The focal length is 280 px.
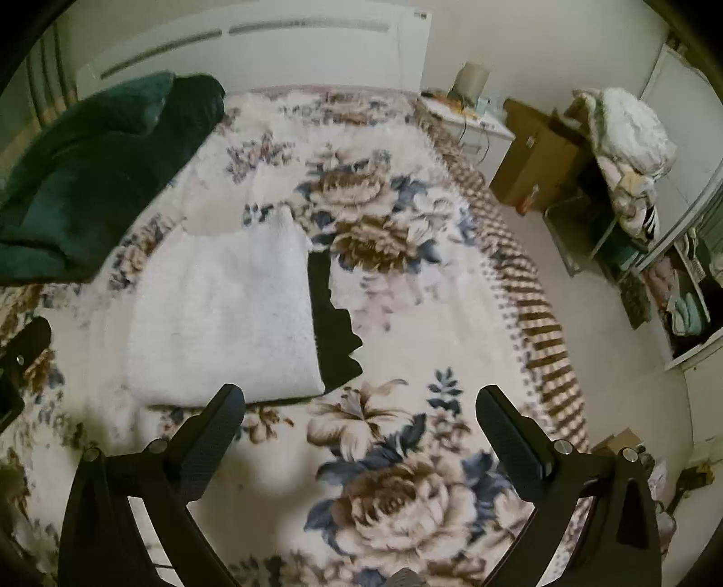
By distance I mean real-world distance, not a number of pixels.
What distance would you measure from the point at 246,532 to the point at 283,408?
5.96 inches

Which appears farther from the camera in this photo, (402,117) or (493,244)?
(402,117)

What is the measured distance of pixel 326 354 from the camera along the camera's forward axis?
0.29 meters

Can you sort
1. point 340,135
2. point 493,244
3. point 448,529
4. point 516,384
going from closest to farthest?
point 448,529 → point 516,384 → point 493,244 → point 340,135

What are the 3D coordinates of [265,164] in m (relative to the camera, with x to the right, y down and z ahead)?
(-0.197, -0.301, 0.512)

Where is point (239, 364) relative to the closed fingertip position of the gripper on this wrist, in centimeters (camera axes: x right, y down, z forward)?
(-10.3, 1.4, 9.2)

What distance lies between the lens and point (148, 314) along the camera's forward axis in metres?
0.23

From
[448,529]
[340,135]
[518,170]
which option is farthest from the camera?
[518,170]

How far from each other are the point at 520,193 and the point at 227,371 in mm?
1531

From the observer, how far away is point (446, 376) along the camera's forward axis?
1.037 feet

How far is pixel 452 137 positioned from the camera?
698 mm

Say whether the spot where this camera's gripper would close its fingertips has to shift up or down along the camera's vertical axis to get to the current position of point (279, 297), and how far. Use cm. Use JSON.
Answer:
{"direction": "up", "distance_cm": 4.4}

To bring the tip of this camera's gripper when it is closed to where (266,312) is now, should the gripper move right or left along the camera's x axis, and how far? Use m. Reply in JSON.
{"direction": "left", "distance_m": 0.083}

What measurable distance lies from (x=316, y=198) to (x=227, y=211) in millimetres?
160

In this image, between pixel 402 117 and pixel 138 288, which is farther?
pixel 402 117

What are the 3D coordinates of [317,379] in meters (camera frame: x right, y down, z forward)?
(-0.034, 0.063, 0.229)

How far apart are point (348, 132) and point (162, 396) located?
694 mm

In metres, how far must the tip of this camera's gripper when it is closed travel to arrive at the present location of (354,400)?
0.17

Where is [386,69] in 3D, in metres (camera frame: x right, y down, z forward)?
(0.121, -0.991, 0.848)

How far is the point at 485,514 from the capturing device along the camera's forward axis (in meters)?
0.23

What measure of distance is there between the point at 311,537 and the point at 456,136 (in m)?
1.25

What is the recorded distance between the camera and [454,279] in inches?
15.51

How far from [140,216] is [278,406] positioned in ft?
1.52

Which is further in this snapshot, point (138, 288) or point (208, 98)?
point (208, 98)

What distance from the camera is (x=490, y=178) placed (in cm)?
112.2

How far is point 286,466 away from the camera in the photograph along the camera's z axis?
0.24 meters

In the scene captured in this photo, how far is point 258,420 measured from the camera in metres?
0.26
